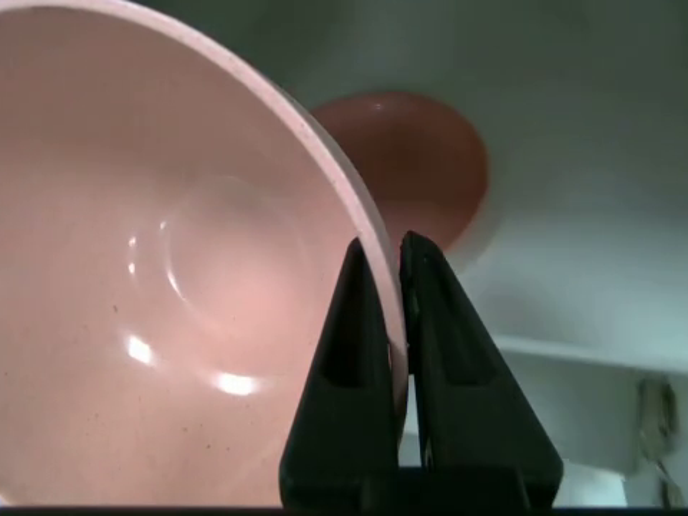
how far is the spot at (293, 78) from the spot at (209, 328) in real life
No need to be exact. About 27 centimeters.
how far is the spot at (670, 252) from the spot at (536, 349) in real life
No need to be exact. About 8 centimeters.
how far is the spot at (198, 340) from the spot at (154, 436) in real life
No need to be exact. About 3 centimeters.
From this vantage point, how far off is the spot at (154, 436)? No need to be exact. About 16 centimeters.
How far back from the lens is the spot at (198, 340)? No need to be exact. About 17 centimeters.
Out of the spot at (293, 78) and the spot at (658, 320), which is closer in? The spot at (658, 320).
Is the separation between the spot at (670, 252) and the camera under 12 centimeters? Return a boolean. False
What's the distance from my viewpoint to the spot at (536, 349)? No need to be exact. About 22 centimeters.
